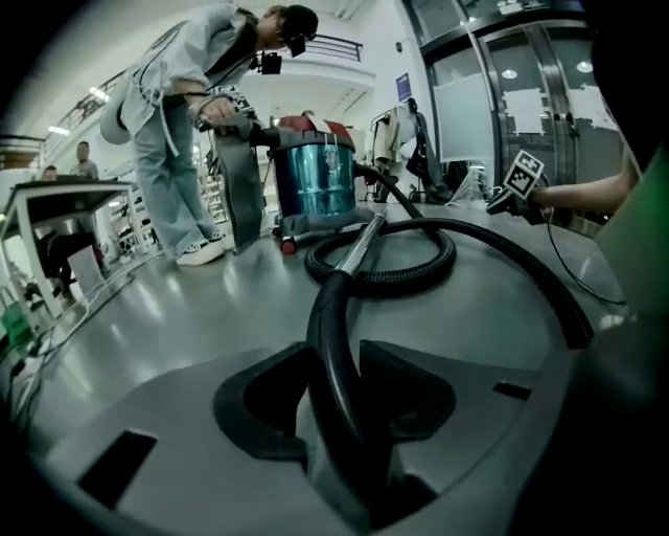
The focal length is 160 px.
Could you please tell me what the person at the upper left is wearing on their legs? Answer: The person at the upper left is wearing light blue trousers.
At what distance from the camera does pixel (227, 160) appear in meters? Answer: about 0.299 meters
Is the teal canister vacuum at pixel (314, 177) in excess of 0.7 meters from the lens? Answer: nope
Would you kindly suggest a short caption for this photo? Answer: Handling a vacuum cleaner in a bright indoor space
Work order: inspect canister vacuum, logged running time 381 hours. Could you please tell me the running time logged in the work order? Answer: The logged running time is 381 hours.
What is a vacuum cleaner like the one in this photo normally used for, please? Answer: Cleaning up dust and dirt
